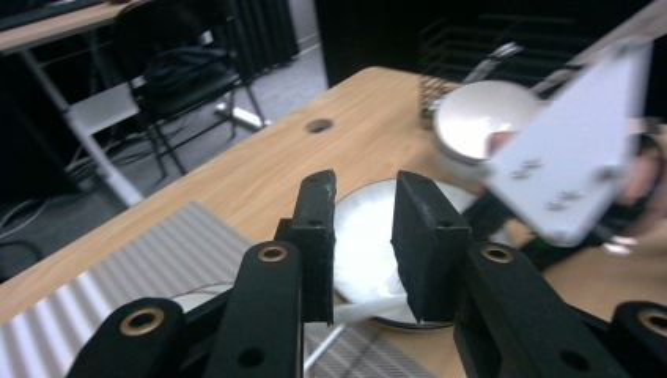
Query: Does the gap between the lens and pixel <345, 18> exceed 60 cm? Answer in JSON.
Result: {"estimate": true}
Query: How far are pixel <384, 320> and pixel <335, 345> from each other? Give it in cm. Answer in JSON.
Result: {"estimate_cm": 5.7}
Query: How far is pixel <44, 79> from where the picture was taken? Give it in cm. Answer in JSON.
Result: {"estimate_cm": 140.3}
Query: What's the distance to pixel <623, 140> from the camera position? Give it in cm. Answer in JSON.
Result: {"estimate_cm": 14.3}
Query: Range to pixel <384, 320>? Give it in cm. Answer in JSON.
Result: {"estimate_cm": 27.2}
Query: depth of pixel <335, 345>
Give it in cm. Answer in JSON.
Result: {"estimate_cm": 29.9}
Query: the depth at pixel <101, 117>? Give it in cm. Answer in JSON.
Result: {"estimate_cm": 160.6}
